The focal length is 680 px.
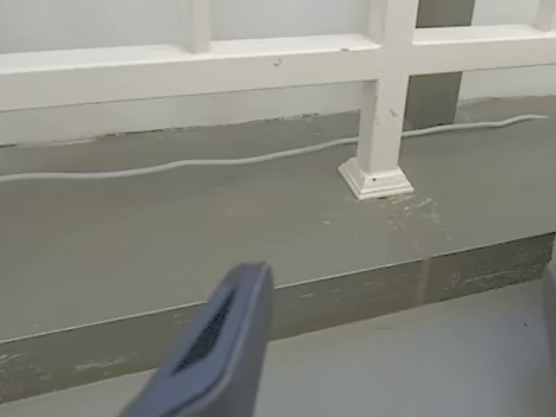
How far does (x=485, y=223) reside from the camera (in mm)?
765

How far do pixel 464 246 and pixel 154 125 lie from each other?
443mm

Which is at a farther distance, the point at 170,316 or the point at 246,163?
the point at 246,163

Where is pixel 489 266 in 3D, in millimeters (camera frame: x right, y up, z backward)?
(242, -65, -746)

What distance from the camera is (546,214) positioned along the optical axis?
0.780 metres

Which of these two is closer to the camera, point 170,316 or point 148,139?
point 170,316

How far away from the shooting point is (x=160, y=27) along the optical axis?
877mm

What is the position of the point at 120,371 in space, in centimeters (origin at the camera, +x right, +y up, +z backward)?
(-14.8, -15.6, -66.8)

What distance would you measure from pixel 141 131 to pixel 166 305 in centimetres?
34.0

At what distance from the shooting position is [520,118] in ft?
3.189

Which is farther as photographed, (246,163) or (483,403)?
(246,163)

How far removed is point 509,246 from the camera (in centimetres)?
74.2

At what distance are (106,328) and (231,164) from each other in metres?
0.287

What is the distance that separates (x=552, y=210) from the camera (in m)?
0.786

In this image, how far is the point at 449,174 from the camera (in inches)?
33.42

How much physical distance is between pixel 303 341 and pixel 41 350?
0.815 ft

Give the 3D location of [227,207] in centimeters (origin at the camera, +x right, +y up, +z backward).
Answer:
(-5.4, 0.1, -78.1)

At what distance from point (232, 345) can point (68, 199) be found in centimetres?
73.2

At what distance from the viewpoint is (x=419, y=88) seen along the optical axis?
3.158 feet

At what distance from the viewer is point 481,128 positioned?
3.096 feet

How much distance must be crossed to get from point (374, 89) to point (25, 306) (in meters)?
0.409
